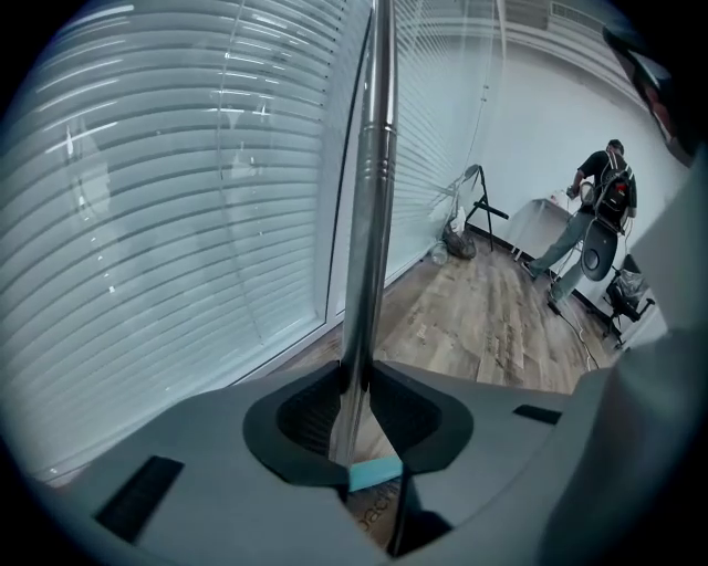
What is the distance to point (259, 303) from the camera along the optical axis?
24.2 cm

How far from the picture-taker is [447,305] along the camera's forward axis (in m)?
0.566

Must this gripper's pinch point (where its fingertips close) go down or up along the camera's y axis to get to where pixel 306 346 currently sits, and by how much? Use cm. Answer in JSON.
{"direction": "down", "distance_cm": 9.9}

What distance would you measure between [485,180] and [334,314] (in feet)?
6.982

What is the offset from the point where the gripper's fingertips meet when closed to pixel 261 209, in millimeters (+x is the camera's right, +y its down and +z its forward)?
(-114, -138, 63)

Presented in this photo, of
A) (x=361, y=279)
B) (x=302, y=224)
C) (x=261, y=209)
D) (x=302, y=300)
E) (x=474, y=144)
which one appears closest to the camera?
(x=361, y=279)

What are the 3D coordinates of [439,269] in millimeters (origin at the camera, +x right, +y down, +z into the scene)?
(434, -61, 779)

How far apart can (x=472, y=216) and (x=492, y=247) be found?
588 mm

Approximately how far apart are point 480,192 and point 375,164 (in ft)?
7.006

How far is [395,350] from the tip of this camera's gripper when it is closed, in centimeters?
32.5

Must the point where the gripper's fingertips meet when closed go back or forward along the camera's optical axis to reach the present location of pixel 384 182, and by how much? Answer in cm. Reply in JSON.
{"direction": "back", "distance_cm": 4.5}

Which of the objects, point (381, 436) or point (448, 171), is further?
point (448, 171)

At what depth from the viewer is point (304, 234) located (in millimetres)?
244

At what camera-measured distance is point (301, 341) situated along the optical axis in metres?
0.347

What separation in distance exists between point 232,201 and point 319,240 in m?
0.147

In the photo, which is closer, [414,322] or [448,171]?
[414,322]

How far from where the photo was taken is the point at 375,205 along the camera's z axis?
0.220 ft

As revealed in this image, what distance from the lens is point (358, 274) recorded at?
7.5 centimetres

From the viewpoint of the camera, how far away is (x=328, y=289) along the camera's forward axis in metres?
0.345

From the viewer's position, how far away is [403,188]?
1.321 feet

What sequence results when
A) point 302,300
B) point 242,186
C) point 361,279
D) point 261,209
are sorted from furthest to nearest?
point 302,300 → point 261,209 → point 242,186 → point 361,279

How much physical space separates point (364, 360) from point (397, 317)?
42.8cm

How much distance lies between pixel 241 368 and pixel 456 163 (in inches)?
41.30

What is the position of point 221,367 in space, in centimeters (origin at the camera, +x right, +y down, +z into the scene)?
(-23.1, 15.3, 23.2)

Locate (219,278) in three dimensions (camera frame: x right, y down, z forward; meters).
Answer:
(-0.161, -0.004, 0.172)

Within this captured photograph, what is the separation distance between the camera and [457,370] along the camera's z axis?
36.7 centimetres

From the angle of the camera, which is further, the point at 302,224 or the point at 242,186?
the point at 302,224
